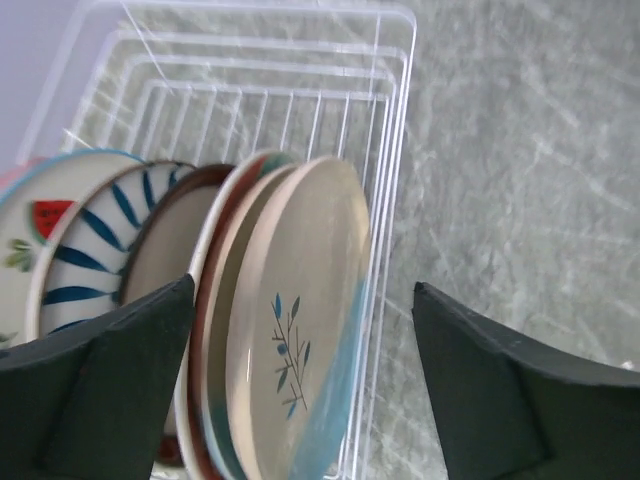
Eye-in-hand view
What's the spatial distance between the plates seen at x=291, y=330 and point x=205, y=453?
0.071 metres
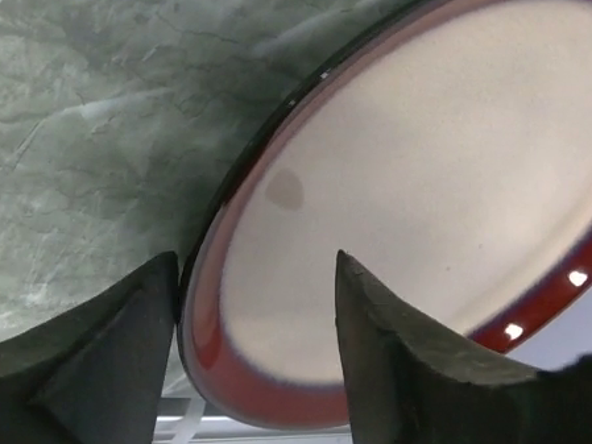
What's the spatial distance between point x=276, y=37 and the red-rimmed plate seen at x=447, y=136?
0.065 metres
